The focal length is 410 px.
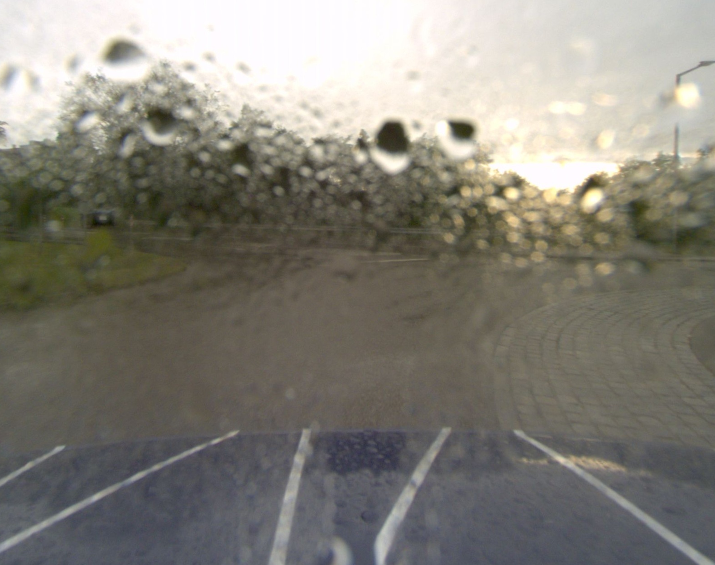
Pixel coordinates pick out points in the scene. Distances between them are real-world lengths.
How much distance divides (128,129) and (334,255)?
26099mm

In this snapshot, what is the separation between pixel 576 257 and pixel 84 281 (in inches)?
737

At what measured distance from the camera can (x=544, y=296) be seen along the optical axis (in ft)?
31.8

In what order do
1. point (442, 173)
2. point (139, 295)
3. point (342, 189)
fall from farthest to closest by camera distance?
1. point (342, 189)
2. point (442, 173)
3. point (139, 295)

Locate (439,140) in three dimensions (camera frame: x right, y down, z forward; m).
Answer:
(6.21, -11.06, 31.79)

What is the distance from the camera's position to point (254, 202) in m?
32.9

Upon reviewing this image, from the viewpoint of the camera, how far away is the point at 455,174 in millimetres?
26200

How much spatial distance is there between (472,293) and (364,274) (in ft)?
12.1

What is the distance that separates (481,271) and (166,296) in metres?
9.72

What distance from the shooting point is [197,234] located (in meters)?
28.9

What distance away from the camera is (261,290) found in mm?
9706

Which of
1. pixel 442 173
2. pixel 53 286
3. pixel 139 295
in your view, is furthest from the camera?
pixel 442 173

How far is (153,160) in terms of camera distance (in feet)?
100

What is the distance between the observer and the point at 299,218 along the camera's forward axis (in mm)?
31196

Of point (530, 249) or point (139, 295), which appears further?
point (530, 249)

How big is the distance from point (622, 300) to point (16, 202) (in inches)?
1634

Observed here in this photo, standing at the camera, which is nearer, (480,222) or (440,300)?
(440,300)

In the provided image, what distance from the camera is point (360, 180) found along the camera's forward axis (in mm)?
27708

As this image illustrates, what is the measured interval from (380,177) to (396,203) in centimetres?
206

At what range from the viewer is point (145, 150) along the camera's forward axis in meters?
32.0

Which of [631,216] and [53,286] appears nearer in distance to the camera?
[53,286]

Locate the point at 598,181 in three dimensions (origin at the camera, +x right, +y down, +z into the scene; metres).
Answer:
(17.81, -7.75, 32.60)

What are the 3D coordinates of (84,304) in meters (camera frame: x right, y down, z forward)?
(-5.37, 0.45, 7.62)
